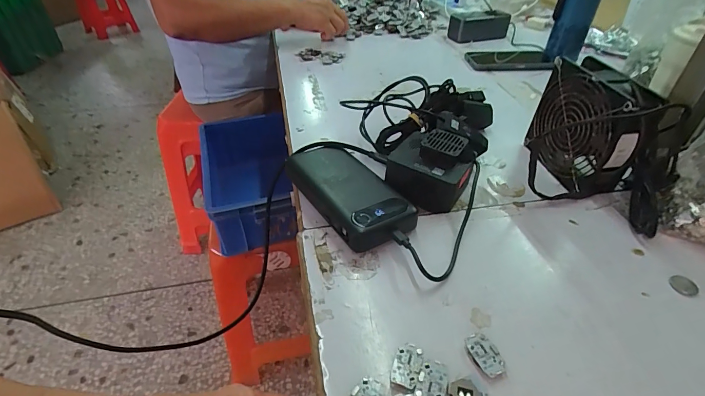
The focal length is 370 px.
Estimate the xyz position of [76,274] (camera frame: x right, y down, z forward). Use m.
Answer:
(-1.001, 0.279, 1.335)

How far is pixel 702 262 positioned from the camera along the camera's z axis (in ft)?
1.081

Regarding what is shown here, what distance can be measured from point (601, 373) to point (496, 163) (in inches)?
10.36

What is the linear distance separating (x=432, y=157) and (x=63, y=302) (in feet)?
4.610

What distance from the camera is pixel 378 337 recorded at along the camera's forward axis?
26.5 centimetres

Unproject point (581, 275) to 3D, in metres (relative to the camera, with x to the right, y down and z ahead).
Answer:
(0.197, 0.066, 0.316)

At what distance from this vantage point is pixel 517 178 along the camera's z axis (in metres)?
0.439

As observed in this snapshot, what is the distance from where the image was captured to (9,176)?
1.516 metres

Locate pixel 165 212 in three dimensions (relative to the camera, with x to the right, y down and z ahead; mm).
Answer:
(-806, 63, 1585)

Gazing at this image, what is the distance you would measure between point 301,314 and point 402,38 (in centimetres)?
86.7

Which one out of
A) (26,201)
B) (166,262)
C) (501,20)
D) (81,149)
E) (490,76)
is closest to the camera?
(490,76)

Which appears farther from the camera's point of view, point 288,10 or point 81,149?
point 81,149

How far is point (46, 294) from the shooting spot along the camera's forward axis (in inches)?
49.69

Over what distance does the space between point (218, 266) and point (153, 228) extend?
93.8 cm

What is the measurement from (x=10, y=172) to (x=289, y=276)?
1.275 m

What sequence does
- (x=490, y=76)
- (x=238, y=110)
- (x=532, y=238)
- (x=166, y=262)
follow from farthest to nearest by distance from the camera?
(x=166, y=262) > (x=238, y=110) > (x=490, y=76) > (x=532, y=238)

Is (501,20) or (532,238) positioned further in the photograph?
(501,20)

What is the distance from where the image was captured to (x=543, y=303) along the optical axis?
0.293m

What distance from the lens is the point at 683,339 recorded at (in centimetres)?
26.9

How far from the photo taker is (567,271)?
319 millimetres

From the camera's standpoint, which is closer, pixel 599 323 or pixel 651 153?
pixel 599 323

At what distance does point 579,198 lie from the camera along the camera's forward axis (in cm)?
39.4

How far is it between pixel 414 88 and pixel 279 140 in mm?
521
